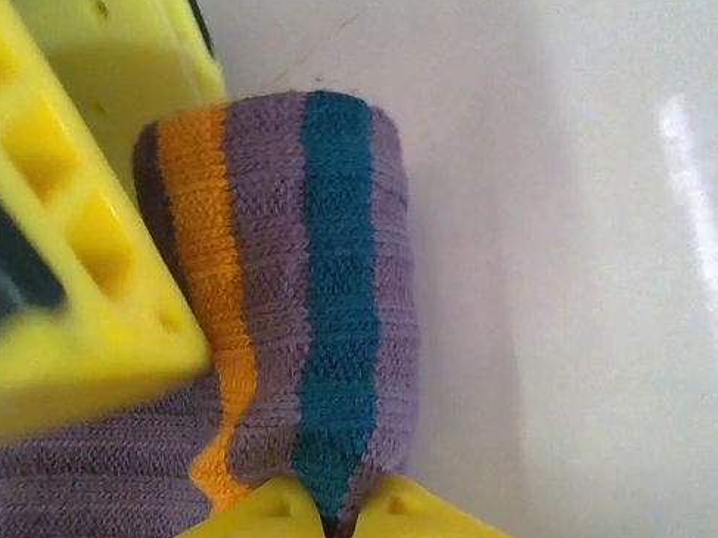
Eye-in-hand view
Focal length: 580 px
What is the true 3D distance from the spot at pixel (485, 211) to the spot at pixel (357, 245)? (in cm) 3.7 cm
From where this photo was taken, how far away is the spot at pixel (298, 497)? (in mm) 82 mm
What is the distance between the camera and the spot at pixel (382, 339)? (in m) 0.091 m
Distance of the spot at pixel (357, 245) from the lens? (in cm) 9.2 cm
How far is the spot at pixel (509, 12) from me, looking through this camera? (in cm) 12.7 cm
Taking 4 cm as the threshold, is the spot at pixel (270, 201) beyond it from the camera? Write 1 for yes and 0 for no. 1
